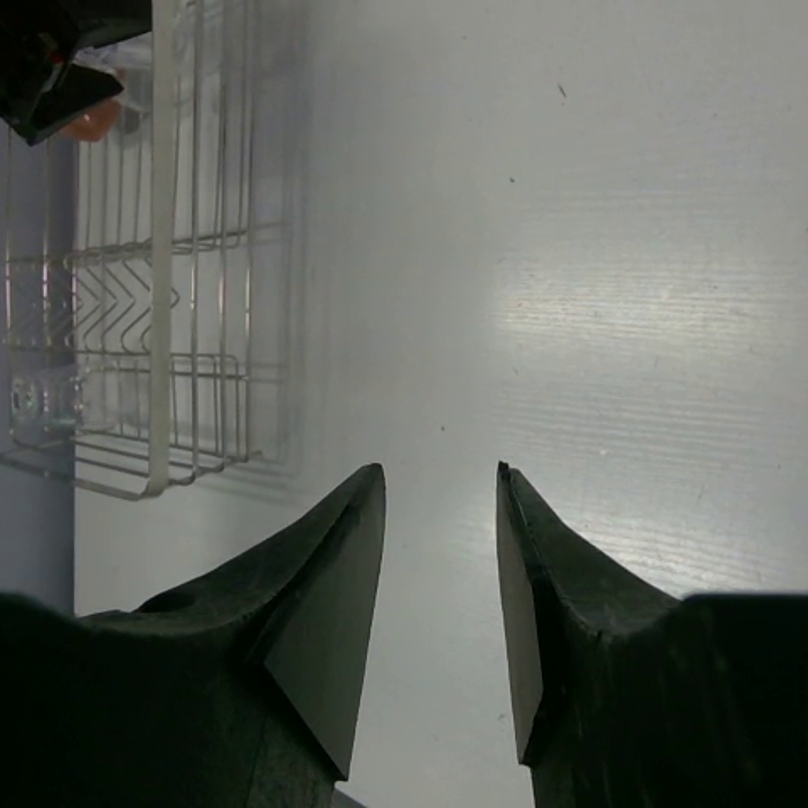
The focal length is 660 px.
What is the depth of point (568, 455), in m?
0.372
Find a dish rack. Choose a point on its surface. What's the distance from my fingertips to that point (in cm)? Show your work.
Where the fingertips would meet: at (437, 482), depth ~ 14.9 cm
Dish rack: at (113, 329), depth ~ 65.9 cm
Forward = object depth - fingertip depth = 65.9 - 14.9 = 51.0 cm
Right of the fingertips ~ -34.4 cm
Down from the fingertips ~ -9.0 cm
Straight-line distance = sqrt(forward**2 + right**2 + down**2) = sqrt(51.0**2 + (-34.4)**2 + (-9.0)**2) = 62.2 cm
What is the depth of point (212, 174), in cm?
55.2
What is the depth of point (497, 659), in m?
0.403
